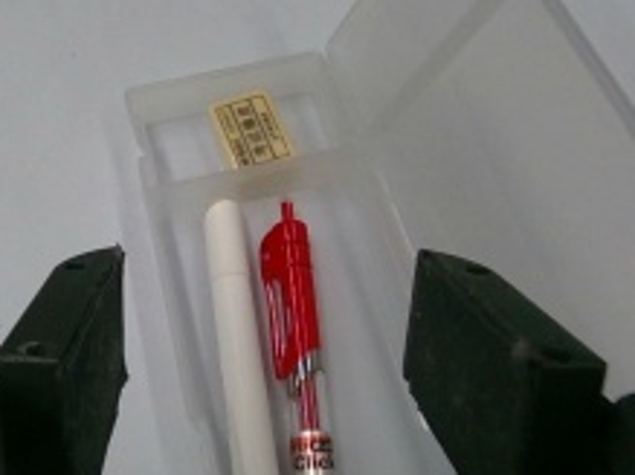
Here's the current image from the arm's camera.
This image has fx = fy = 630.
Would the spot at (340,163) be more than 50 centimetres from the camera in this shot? No.
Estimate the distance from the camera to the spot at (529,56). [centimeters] 15.5
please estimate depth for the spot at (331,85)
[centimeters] 24.2
